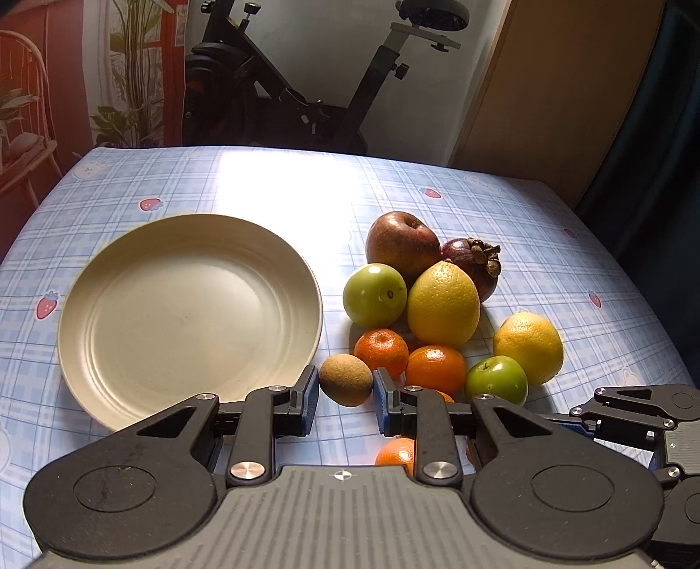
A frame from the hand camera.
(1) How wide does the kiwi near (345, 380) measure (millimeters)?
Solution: around 26 millimeters
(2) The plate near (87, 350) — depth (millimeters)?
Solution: around 172 millimeters
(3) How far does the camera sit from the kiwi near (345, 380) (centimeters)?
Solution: around 14 centimeters
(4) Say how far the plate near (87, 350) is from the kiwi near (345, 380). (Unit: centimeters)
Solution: around 18 centimeters
